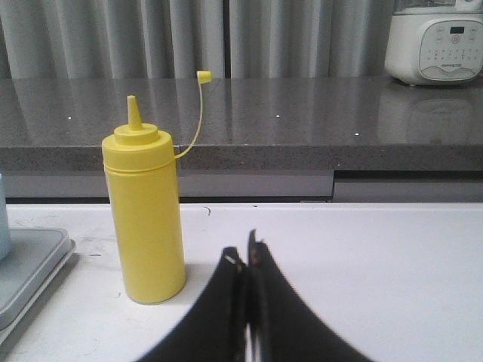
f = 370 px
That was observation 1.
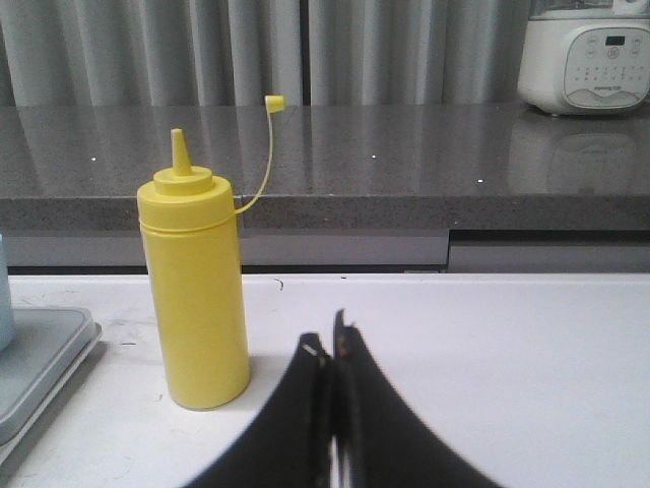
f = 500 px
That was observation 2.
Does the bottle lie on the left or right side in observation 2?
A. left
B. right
A. left
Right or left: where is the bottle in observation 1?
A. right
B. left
B. left
